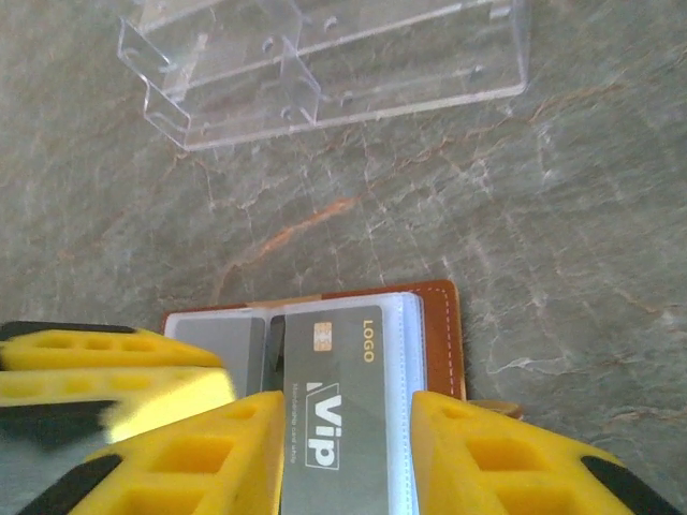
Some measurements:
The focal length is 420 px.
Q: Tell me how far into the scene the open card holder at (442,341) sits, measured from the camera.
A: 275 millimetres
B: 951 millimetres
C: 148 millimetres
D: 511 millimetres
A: C: 148 millimetres
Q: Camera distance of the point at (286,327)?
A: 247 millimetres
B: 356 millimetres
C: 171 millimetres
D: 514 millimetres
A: C: 171 millimetres
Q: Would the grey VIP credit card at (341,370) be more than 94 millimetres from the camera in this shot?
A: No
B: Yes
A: B: Yes
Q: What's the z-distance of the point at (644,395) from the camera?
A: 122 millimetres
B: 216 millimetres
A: A: 122 millimetres
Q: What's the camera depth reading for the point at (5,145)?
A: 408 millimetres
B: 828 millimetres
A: A: 408 millimetres
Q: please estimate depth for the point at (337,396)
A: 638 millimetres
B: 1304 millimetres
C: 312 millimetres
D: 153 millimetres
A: D: 153 millimetres
